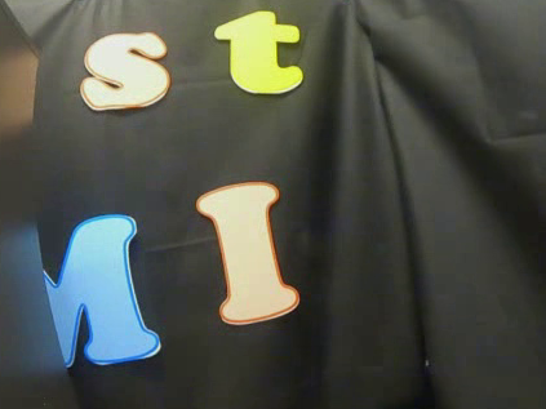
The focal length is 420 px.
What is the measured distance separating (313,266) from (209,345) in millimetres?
283

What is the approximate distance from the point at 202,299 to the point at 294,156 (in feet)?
1.298

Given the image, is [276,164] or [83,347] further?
[276,164]

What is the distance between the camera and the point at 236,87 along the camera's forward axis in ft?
3.033

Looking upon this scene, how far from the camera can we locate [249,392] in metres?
0.760

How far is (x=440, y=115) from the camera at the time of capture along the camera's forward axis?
0.759m

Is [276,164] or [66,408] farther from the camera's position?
[276,164]

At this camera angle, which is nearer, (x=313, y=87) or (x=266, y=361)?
(x=266, y=361)

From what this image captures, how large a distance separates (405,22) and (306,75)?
0.922 feet

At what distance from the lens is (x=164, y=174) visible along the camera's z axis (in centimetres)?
83.3

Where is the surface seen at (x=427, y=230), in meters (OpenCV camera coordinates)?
(0.285, 0.047, 0.726)

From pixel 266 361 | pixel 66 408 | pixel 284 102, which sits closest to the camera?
pixel 66 408

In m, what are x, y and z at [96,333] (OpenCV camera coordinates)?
(-0.343, 0.258, 0.698)

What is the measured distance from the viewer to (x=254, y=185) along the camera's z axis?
866 mm

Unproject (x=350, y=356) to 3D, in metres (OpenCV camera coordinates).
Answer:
(0.158, 0.351, 0.780)

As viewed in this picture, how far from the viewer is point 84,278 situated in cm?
71.8

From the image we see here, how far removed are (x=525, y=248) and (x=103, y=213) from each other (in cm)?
77.9

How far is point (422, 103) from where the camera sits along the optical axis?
80.1 cm

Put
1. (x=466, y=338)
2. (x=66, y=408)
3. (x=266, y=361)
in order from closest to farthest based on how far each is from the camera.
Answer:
(x=66, y=408)
(x=466, y=338)
(x=266, y=361)

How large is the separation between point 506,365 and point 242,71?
0.894 meters

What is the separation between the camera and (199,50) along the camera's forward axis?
0.926 m

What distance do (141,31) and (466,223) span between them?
0.867 meters

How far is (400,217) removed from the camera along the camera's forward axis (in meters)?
0.796
